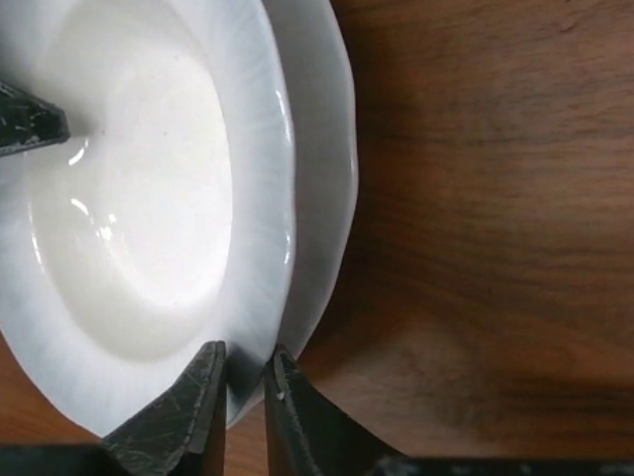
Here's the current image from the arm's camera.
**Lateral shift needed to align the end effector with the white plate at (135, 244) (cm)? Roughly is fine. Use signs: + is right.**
-5

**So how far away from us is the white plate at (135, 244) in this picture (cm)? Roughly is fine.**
22

